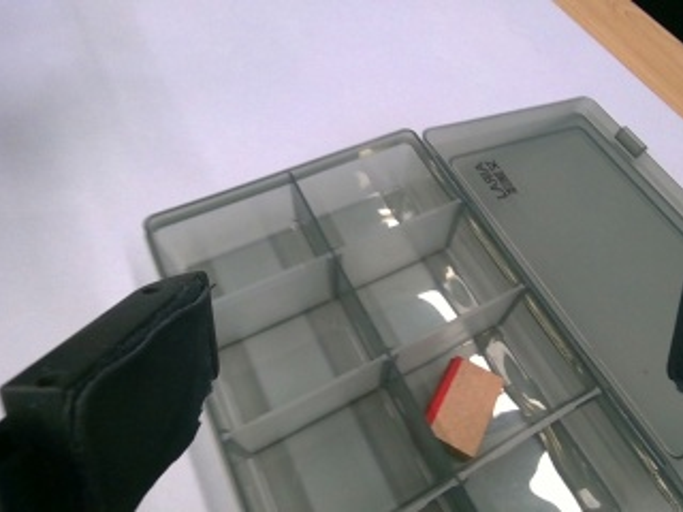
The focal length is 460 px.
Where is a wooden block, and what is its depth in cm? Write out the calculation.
Pixel: (459, 412)
Edges: (436, 395), (490, 420)
Apparent size = sqrt((490 - 436)^2 + (420 - 395)^2) = 60 px
Physical size: about 2.4 cm
Depth = focal length * physical size / apparent size = 460 * 2.4 / 60 = 18.4 cm
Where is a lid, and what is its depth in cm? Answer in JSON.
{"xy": [607, 235], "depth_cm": 24.6}
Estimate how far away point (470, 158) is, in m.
0.250
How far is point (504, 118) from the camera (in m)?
0.264
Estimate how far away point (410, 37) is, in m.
0.329
